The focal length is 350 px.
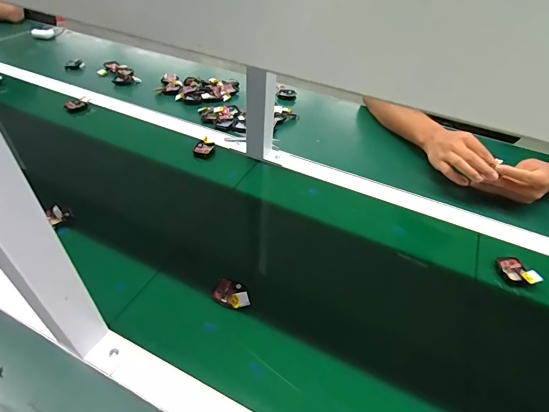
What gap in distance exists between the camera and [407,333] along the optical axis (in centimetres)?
59.2

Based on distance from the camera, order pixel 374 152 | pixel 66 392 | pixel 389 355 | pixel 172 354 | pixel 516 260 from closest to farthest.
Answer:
pixel 66 392 → pixel 172 354 → pixel 516 260 → pixel 389 355 → pixel 374 152

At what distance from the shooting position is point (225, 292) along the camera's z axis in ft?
1.539

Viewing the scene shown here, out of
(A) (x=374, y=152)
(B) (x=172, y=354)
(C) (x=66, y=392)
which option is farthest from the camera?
(A) (x=374, y=152)

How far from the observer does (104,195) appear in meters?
0.847

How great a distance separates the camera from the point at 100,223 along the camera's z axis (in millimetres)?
904

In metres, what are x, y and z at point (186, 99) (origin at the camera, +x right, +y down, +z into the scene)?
(-0.205, -0.250, 0.829)

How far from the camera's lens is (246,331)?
0.433 metres

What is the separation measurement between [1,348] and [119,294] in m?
0.132

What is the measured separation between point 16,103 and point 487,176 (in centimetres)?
107.4

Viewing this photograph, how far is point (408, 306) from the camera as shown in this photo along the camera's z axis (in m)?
0.607

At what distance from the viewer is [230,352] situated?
0.424 meters

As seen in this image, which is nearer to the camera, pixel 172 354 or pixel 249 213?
pixel 172 354

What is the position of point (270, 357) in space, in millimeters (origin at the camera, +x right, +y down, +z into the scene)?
(-5, 176, 411)

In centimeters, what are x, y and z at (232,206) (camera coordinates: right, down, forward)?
(-9.6, 0.1, 81.6)

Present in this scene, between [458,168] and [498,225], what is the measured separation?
0.113 metres

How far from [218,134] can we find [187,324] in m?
0.417

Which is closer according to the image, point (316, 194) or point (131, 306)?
point (131, 306)

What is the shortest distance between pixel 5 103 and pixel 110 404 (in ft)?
2.811

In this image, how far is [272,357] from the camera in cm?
41.0

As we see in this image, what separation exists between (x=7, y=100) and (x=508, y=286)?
1129mm

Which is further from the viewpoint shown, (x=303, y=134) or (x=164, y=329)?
(x=303, y=134)

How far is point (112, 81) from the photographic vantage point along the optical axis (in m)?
0.888
